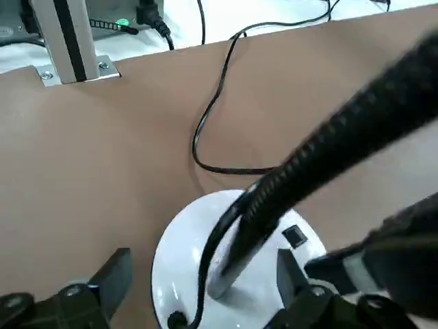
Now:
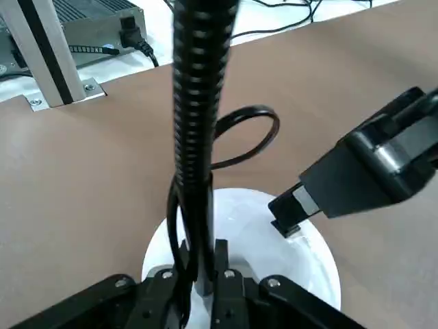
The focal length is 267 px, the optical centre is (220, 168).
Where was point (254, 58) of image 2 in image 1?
[272, 53]
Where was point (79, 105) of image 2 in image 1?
[92, 84]
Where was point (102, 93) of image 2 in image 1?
[117, 74]
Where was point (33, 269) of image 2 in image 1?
[47, 255]
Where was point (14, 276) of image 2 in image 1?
[28, 261]
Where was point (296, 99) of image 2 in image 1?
[311, 102]
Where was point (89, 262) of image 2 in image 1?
[105, 253]
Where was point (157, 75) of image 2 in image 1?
[173, 59]
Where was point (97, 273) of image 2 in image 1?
hidden
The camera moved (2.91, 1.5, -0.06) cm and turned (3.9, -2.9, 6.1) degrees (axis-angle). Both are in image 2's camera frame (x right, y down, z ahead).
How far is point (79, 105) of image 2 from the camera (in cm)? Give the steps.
In image 1: (92, 84)
Lens distortion: small
Without the rotation = (92, 84) rotated by (-3.9, 2.9, -6.1) degrees = (103, 118)
Disparity in x = 103 - 79 = 24 px
Pixels from centre = 103 - 220 = -117 px
Depth = (focal length · move right - pixels from centre · move ahead) / disparity = (267 · 2.91 - (-117) · (-0.06)) / 24 = (776.97 - 7.02) / 24 = 769.95 / 24 = 32.1 cm
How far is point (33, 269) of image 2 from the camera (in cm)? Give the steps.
In image 1: (47, 255)
Lens distortion: small
Without the rotation = (47, 255) rotated by (-3.9, 2.9, -6.1) degrees = (72, 290)
Disparity in x = 72 - 33 = 39 px
Pixels from centre = 72 - 220 = -148 px
Depth = (focal length · move right - pixels from centre · move ahead) / disparity = (267 · 2.91 - (-148) · (-0.06)) / 39 = (776.97 - 8.88) / 39 = 768.09 / 39 = 19.7 cm
